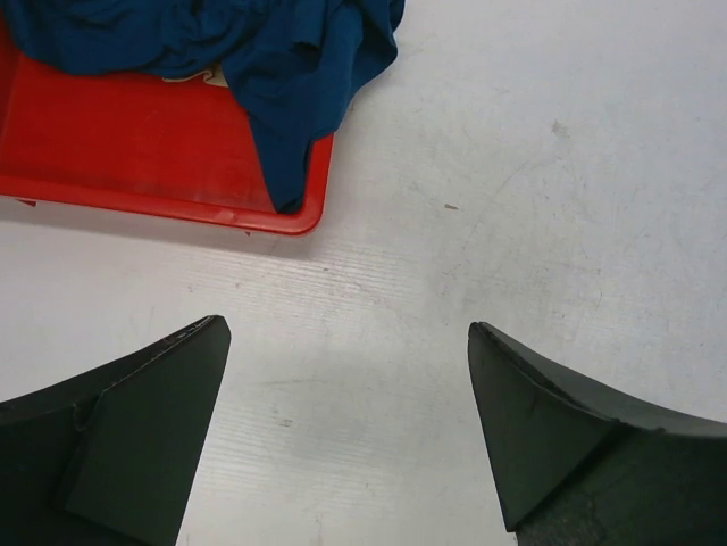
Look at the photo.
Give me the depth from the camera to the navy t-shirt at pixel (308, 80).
Seen from the camera, the navy t-shirt at pixel (308, 80) lies at a depth of 329 mm.

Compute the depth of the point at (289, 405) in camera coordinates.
The estimated depth of the point at (289, 405) from the camera is 368 mm.

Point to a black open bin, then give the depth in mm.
I don't see any black open bin in this image.

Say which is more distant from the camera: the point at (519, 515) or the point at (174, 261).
Of the point at (519, 515) and the point at (174, 261), the camera is farther from the point at (174, 261).

